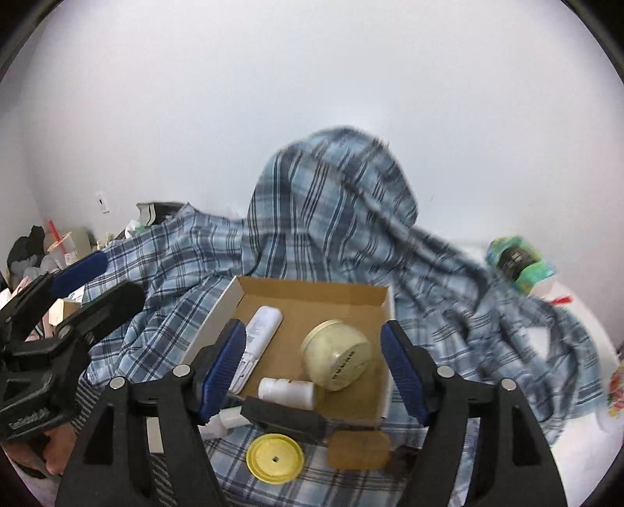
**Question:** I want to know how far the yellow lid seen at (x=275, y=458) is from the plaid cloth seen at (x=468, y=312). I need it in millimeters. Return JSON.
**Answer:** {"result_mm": 280}

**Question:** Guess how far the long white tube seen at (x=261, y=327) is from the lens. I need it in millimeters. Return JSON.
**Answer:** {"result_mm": 314}

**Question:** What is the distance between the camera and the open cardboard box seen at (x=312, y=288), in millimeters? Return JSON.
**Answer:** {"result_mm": 349}

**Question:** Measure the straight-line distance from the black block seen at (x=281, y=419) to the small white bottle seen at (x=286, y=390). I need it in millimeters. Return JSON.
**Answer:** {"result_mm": 56}

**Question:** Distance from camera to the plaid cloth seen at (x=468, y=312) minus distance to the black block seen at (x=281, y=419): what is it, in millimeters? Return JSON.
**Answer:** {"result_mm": 86}

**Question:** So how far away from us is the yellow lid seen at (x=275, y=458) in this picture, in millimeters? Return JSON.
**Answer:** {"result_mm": 178}

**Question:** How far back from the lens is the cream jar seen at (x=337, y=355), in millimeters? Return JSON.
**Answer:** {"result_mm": 217}

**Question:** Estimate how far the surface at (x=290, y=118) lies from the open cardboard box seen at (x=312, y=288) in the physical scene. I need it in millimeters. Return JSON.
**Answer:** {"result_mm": 315}

